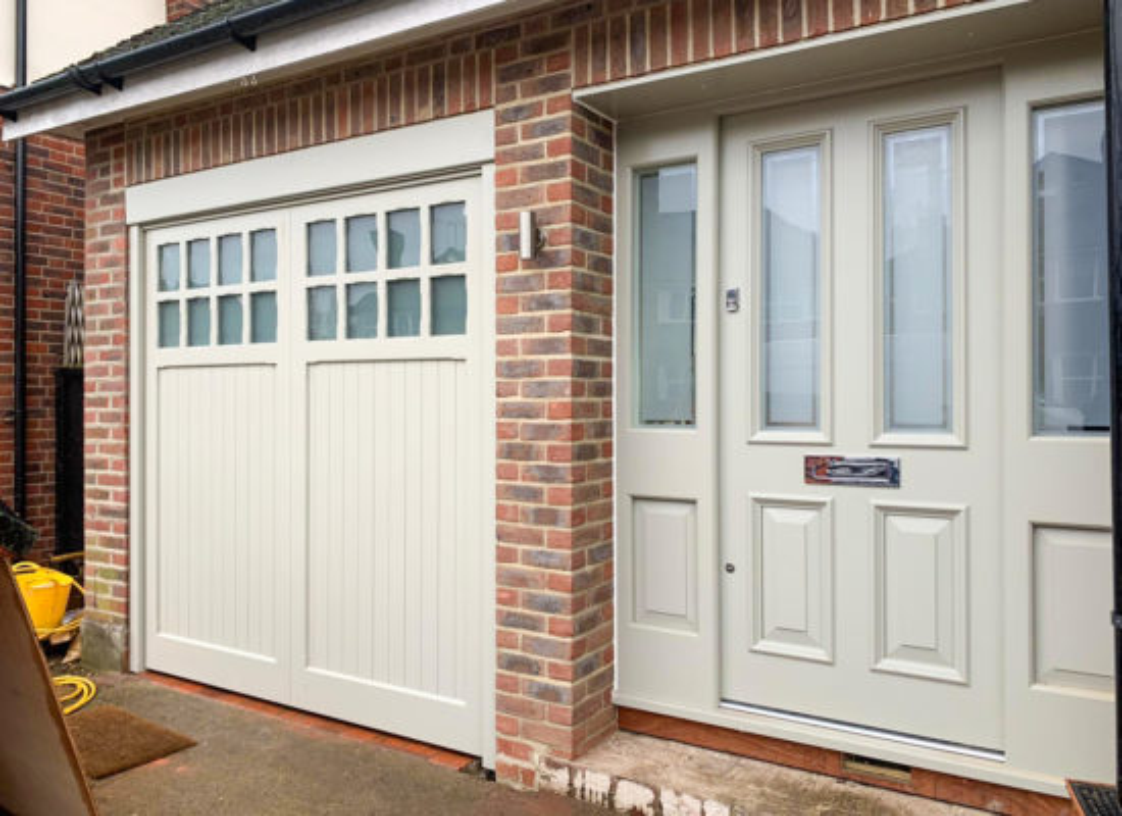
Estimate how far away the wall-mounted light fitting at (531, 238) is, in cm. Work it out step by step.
Opposite edges: (531, 210), (531, 260)
True size ~ 18.6 cm
Apparent size = 260 - 210 = 50 px
Focal length ~ 900 px
Distance = focal length * true size / apparent size = 900 * 18.6 / 50 = 334.8 cm
